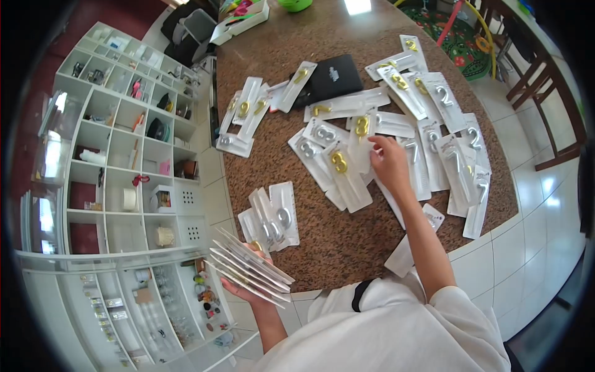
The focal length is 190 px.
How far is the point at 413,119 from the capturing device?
0.364 m

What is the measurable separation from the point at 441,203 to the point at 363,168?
0.195 meters

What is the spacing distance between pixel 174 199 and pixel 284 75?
1.551m

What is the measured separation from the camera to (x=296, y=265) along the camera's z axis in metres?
0.453

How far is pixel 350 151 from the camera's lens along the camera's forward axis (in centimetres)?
40.5

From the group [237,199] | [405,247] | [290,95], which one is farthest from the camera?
[237,199]

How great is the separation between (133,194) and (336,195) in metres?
1.731

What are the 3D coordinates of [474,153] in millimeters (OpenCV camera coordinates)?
(398, -82, 301)

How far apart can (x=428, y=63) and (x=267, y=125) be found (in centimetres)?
51.4

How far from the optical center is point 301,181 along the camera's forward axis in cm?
46.5

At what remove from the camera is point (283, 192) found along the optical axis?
476 millimetres

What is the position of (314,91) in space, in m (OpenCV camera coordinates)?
(0.032, -0.255, 0.455)

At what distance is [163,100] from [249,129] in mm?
2257

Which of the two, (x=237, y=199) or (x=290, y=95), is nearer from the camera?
(x=290, y=95)

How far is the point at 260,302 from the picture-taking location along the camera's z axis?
1.028ft

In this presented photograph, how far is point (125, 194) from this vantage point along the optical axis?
1187mm

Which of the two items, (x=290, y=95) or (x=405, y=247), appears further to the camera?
(x=290, y=95)

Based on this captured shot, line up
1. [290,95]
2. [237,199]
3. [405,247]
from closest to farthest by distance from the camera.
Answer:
[405,247], [290,95], [237,199]

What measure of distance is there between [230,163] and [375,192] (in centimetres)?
42.6

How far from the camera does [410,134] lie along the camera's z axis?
0.371 meters

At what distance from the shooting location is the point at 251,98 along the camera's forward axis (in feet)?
1.775

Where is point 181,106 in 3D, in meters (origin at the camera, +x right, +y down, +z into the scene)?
(-1.554, -1.063, 1.935)
